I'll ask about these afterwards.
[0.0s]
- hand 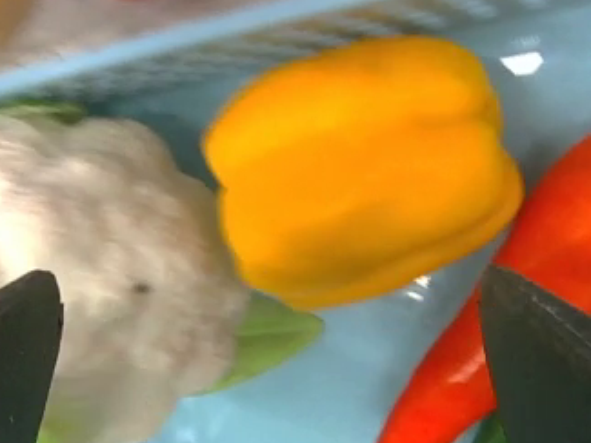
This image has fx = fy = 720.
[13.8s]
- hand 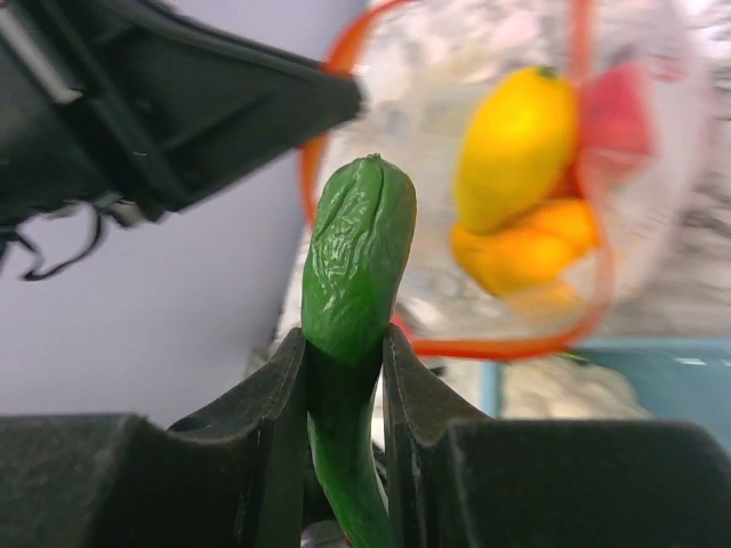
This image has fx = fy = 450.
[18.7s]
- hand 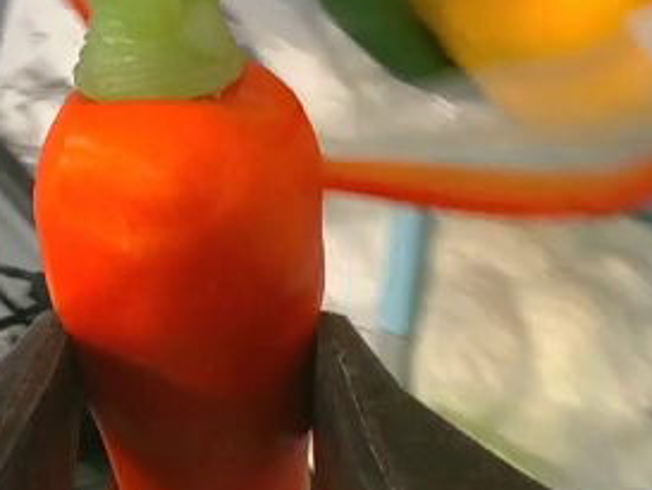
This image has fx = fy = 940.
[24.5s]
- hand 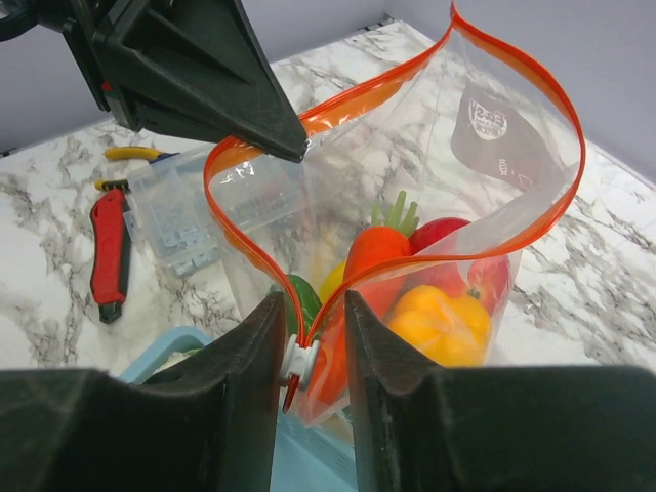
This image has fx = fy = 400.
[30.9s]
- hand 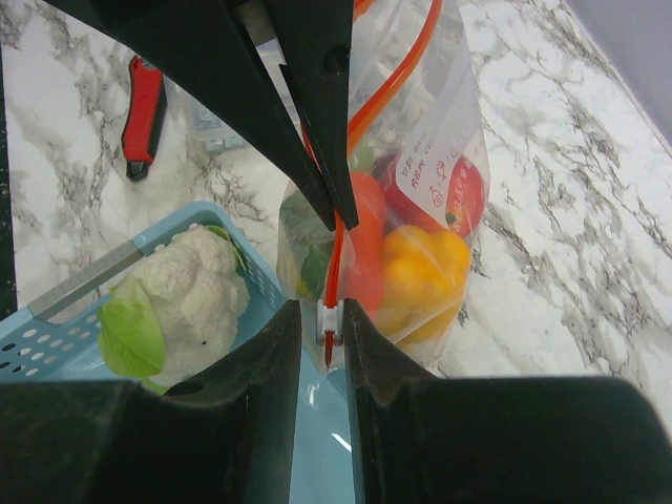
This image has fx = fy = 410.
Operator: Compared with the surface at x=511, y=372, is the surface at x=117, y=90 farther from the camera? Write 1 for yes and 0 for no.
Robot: 1
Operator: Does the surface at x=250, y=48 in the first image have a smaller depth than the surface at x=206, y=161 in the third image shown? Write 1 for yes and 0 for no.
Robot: 0
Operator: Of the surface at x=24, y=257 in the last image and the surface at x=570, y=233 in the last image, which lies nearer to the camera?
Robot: the surface at x=24, y=257 in the last image
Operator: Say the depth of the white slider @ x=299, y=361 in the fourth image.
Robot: 4.9 inches
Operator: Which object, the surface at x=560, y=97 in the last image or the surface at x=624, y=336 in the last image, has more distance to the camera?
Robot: the surface at x=560, y=97 in the last image
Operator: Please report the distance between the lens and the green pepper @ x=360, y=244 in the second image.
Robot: 4.7 inches
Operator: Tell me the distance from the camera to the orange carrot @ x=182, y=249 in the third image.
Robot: 4.4 inches
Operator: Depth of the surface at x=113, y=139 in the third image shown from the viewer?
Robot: 4.3 inches
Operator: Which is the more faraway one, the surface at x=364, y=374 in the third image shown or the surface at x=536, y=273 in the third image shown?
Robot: the surface at x=536, y=273 in the third image shown
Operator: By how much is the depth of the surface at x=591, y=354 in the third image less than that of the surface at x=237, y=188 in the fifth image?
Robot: 6.1 inches
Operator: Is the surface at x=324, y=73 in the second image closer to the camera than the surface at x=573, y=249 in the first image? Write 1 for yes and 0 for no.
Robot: 1
